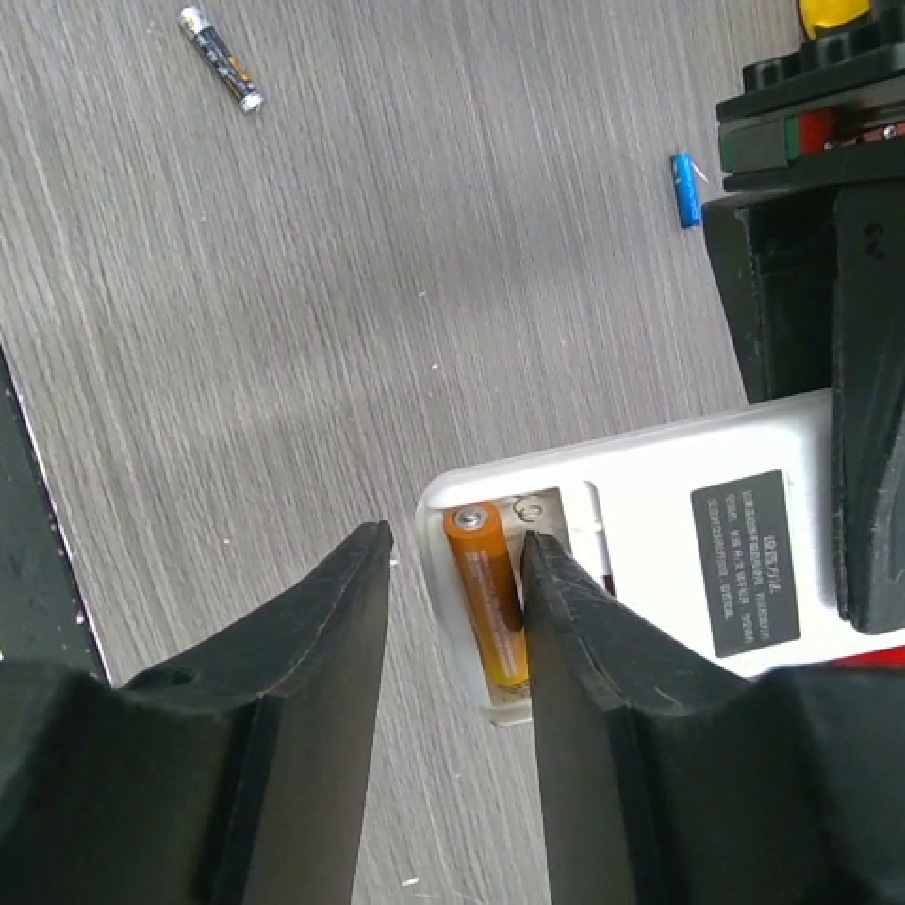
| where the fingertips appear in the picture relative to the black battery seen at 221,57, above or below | below |
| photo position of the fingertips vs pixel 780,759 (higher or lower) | higher |
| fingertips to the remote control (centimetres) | 4.6 |
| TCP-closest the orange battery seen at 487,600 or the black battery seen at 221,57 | orange battery |
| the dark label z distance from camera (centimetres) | 13.4 |
